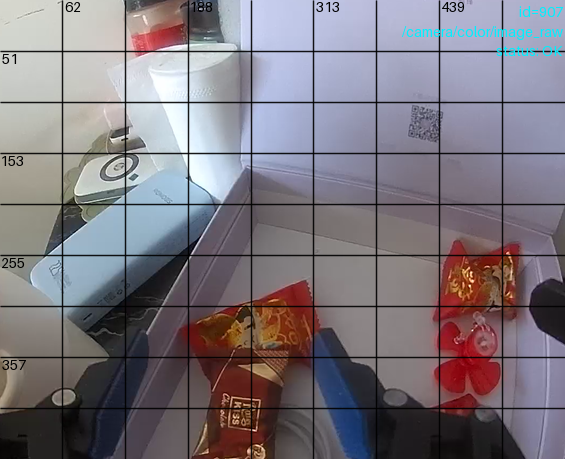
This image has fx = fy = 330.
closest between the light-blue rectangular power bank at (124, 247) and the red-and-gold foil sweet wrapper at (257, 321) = red-and-gold foil sweet wrapper
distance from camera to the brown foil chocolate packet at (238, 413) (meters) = 0.14
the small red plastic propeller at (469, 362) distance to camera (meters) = 0.16
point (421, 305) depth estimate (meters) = 0.20
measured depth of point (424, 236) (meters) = 0.21
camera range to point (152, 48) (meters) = 0.25
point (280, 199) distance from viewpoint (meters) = 0.23
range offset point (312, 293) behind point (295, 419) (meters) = 0.06
